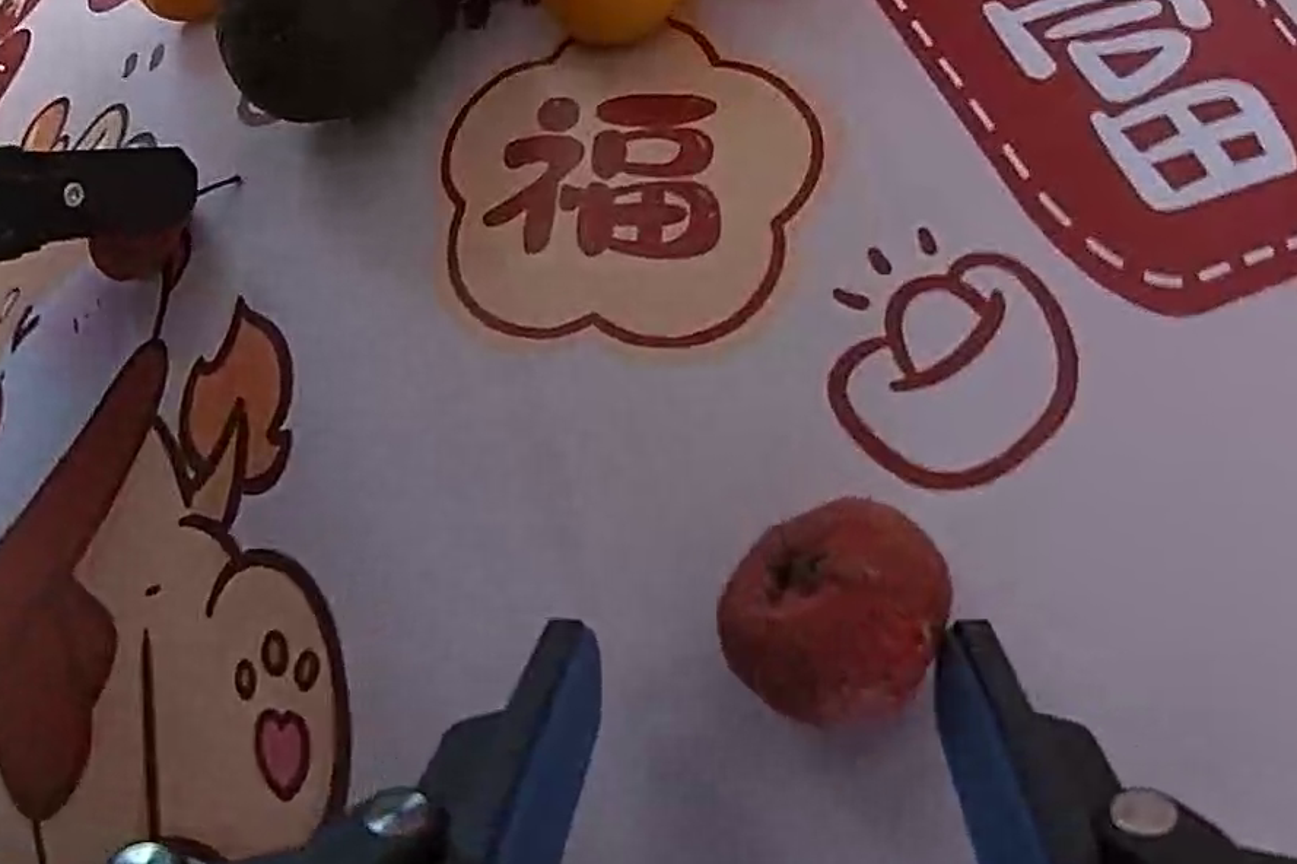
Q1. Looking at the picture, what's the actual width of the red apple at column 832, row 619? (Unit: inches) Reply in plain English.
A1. The span of the red apple at column 832, row 619 from edge to edge is 1.1 inches.

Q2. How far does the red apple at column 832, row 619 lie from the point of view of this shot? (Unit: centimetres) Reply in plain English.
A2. The red apple at column 832, row 619 sits 10.9 centimetres from the camera.

